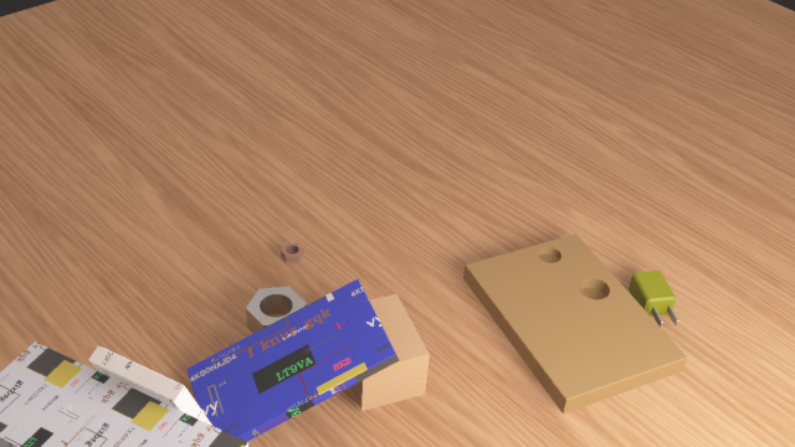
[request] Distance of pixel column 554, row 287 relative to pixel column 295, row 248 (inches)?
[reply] 8.2 in.
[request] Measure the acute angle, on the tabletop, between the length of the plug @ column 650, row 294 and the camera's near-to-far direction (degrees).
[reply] 14 degrees.
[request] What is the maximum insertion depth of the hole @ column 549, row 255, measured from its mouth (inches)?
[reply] 0.3 in.
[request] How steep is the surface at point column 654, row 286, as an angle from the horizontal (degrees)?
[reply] 0 degrees.
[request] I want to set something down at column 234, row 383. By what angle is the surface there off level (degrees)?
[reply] 22 degrees.
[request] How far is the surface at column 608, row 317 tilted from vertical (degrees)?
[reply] 90 degrees.
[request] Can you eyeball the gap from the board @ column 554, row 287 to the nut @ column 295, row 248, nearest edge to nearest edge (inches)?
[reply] 5.1 in.
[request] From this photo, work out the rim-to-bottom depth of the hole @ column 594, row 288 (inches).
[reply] 0.4 in.
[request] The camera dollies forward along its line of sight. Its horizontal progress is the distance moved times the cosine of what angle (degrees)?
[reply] 40 degrees.
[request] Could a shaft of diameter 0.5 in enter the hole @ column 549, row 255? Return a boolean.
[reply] True
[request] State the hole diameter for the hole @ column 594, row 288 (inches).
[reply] 1.0 in.
